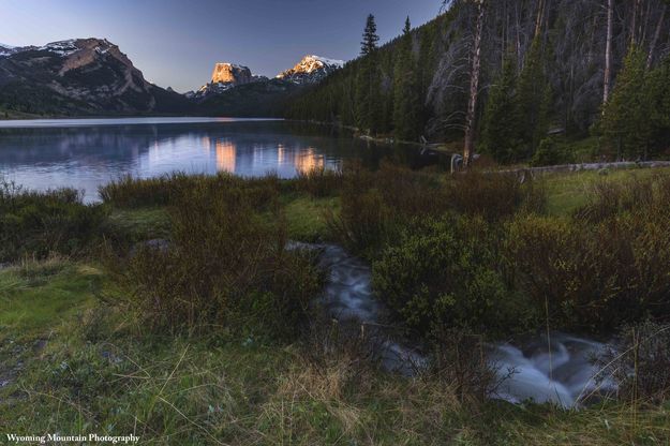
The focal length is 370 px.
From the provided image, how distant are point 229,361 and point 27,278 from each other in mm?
4100

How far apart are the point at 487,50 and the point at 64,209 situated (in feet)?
48.7

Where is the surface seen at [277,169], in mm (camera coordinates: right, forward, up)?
(-3793, 24516, 3477)

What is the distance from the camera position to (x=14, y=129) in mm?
62781

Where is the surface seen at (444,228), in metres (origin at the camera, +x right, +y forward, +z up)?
(1.69, 5.80, -0.09)

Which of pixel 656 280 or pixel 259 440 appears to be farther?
pixel 656 280

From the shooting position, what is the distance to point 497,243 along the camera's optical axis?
5707mm

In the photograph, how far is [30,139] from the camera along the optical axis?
42.7m

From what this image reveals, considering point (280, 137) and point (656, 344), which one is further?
point (280, 137)

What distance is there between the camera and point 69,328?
3.99m

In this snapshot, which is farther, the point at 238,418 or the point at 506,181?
the point at 506,181

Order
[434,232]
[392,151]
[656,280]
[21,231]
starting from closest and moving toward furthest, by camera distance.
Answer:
1. [656,280]
2. [434,232]
3. [21,231]
4. [392,151]

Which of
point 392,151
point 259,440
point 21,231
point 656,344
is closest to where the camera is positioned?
point 259,440

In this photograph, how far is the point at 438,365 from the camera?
3389 millimetres

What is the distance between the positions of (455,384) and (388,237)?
10.4 ft

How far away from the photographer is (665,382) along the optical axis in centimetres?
289

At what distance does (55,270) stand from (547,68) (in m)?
39.0

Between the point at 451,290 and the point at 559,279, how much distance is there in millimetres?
1207

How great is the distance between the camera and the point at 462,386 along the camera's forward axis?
3162 mm

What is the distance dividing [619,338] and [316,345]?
11.0 ft

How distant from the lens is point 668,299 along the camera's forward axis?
163 inches

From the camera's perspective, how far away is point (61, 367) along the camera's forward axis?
312cm

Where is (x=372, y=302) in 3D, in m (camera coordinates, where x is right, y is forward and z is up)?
(0.55, 5.52, -1.18)
